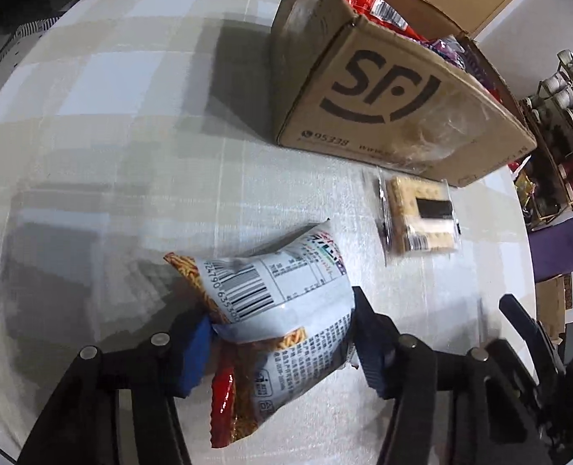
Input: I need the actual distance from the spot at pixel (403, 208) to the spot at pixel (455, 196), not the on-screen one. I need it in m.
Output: 0.097
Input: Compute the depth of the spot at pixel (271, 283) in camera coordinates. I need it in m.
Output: 0.093
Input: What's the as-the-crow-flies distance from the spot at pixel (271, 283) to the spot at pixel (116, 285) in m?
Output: 0.084
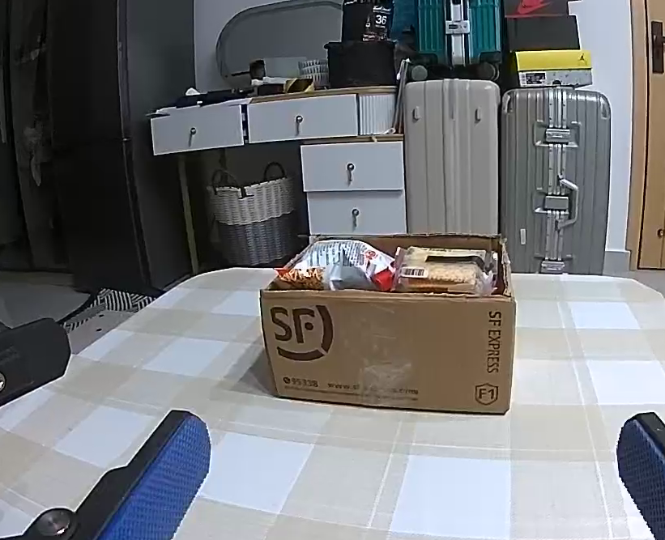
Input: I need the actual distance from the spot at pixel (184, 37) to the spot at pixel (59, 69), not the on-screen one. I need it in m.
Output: 0.618
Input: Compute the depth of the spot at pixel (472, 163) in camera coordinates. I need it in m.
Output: 1.529
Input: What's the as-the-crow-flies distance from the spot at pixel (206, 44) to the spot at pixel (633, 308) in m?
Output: 2.257
